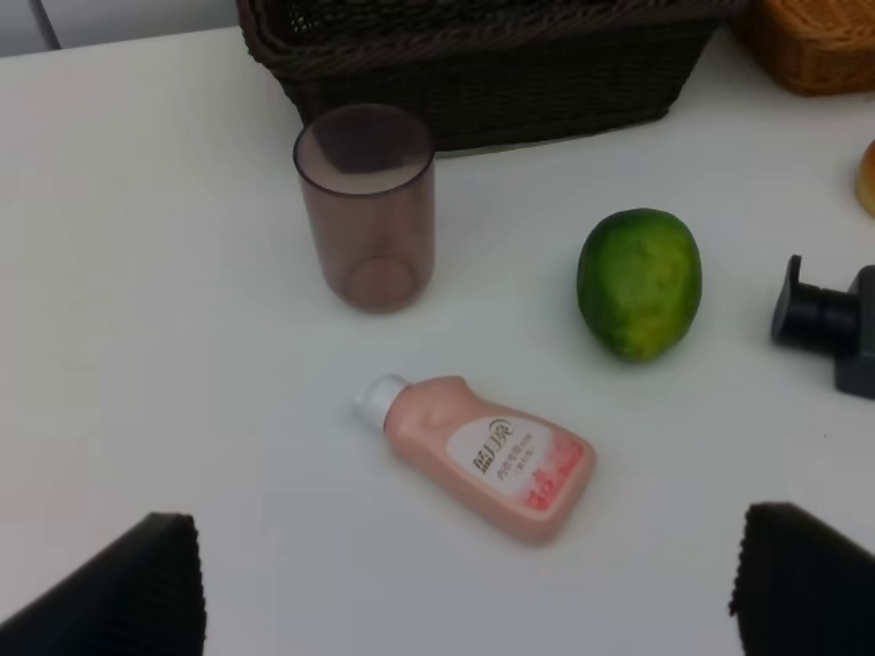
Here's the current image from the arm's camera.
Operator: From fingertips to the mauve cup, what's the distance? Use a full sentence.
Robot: The distance from the fingertips to the mauve cup is 33.7 cm.
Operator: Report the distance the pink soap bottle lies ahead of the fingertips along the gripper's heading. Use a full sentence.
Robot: Counting only the direction the gripper points, the pink soap bottle is ahead of the jaw tips by 21.7 cm.
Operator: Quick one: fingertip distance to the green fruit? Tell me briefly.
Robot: The green fruit lies roughly 30.8 cm from the fingertips.
